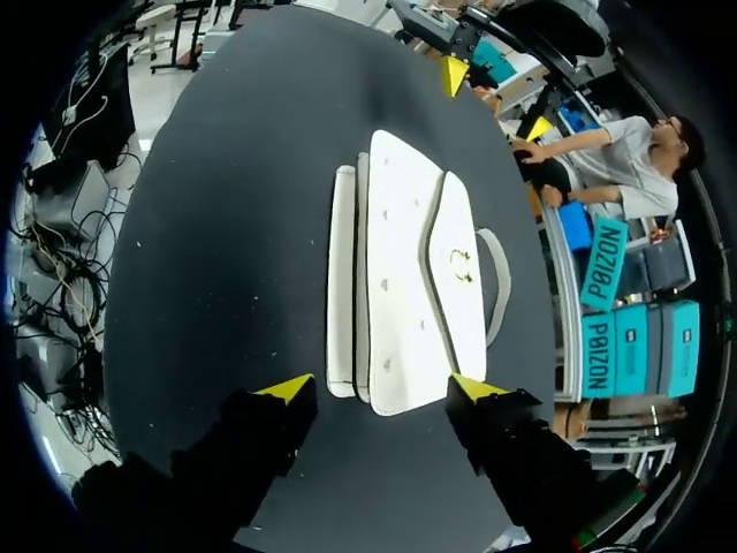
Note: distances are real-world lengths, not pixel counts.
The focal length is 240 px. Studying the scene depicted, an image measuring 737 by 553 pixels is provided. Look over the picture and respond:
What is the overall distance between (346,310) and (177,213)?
0.501 ft

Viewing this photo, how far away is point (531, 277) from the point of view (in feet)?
1.34

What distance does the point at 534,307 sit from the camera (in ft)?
1.29

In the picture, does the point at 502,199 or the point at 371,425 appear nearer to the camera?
the point at 371,425

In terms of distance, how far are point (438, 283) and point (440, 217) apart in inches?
2.17

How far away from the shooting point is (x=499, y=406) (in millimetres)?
70

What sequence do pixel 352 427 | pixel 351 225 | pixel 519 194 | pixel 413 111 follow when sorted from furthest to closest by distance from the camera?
1. pixel 519 194
2. pixel 413 111
3. pixel 351 225
4. pixel 352 427

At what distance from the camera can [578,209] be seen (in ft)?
2.29

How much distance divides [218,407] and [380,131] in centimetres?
23.3

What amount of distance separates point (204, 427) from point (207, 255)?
0.12m

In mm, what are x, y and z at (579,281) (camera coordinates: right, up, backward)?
(812, 16, -753)

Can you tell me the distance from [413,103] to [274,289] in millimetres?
362

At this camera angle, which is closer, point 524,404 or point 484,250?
point 524,404

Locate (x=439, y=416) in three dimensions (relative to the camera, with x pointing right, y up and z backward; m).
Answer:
(0.059, -0.134, -0.219)

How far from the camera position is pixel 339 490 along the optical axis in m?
0.15

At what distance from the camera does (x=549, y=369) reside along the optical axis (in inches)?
16.17

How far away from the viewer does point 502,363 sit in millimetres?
298

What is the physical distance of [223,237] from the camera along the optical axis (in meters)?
0.14

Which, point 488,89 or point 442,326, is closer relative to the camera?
point 442,326

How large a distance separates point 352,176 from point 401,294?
0.433 feet

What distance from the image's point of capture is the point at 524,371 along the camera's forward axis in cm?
33.5

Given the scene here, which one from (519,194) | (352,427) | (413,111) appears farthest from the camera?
(519,194)

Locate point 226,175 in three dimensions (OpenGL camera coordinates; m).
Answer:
(-0.123, 0.087, -0.150)
